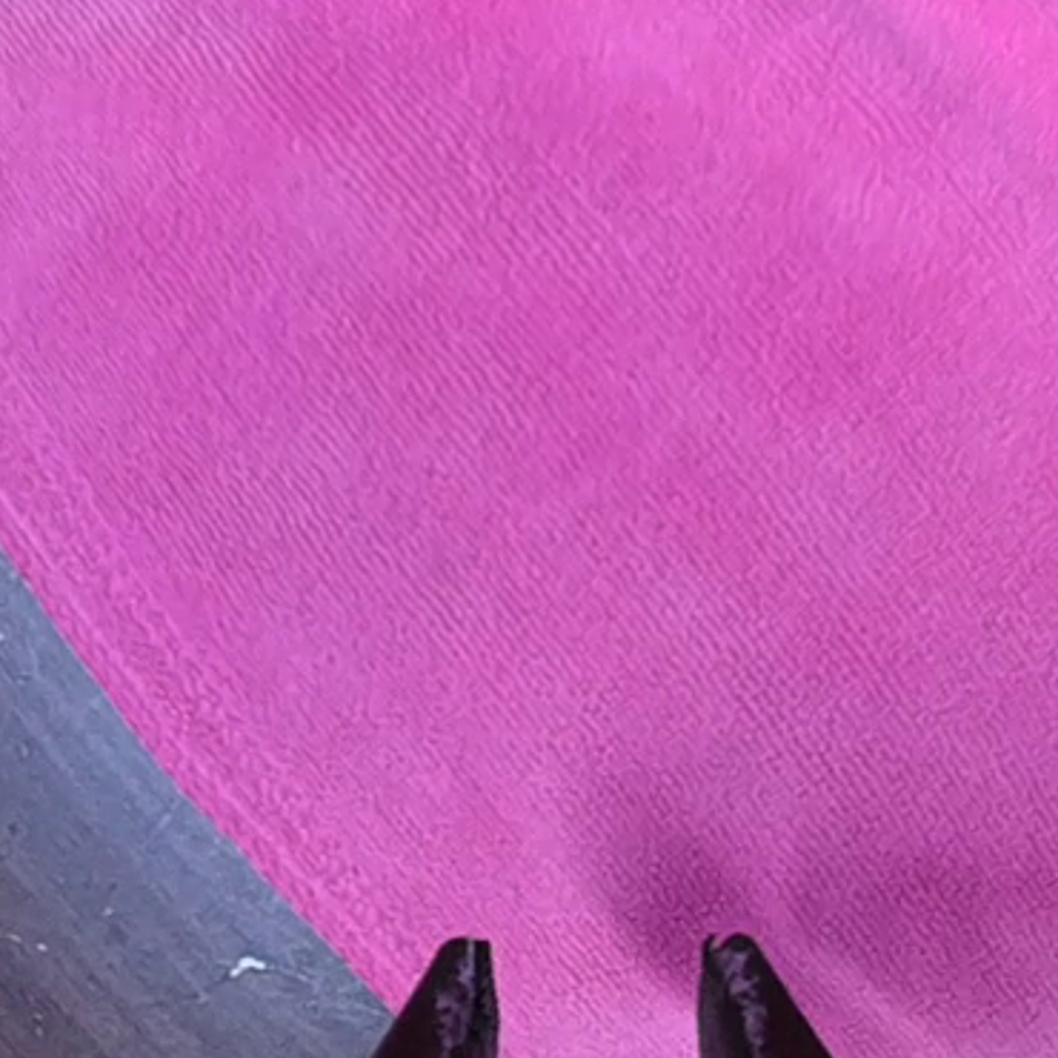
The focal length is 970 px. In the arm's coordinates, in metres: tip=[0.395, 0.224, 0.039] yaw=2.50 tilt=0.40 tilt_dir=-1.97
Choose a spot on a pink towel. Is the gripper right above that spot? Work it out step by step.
Pink towel: pixel (647, 401)
Where the gripper would land: (616, 891)
Error right in the image ≈ 0.005 m
Error up in the image ≈ 0.060 m
Image right, in the arm's axes = (cos(yaw), sin(yaw)) = (cos(2.50), sin(2.50)) = (-0.801, 0.598)
Image up, in the arm's axes = (-sin(yaw), cos(yaw)) = (-0.598, -0.801)
Move = error right * image right + error up * image up = 0.005 * (-0.801, 0.598) + 0.060 * (-0.598, -0.801) = (-0.040, -0.045) m
Goal = tip + move = (0.395, 0.224) + (-0.040, -0.045) = (0.355, 0.179) m
Length of the move = sqrt((-0.040)^2 + (-0.045)^2) = 0.060 m
Lined up (within 0.02 m)? 0.060 >= 0.02, so no
